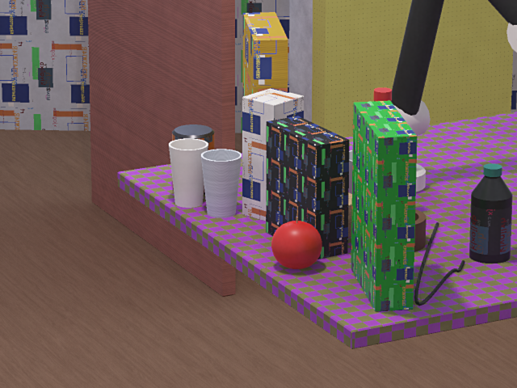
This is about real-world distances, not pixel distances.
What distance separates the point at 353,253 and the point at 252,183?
0.317 metres

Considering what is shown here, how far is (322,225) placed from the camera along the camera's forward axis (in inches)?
152.95

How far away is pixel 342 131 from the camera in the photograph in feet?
19.269

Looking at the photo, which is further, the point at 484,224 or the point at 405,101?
the point at 405,101

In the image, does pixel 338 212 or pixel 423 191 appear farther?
pixel 423 191

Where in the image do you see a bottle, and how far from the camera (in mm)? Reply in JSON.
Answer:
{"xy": [490, 218], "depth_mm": 3859}

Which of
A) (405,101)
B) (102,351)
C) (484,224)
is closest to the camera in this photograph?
(484,224)

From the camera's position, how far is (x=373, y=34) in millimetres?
5834

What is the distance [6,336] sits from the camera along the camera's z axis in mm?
5760

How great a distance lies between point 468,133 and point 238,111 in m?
2.802

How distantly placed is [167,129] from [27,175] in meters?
0.899

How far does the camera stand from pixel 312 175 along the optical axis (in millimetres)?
3862

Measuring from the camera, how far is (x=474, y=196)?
3.867m

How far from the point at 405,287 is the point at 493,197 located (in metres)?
0.271

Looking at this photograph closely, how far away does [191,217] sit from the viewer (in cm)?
409.5

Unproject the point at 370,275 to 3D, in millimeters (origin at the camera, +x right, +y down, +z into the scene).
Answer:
(172, 125, 3701)

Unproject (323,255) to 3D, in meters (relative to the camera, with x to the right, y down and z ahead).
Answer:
(0.106, 0.099, 3.902)

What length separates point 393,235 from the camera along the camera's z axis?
3.643 m
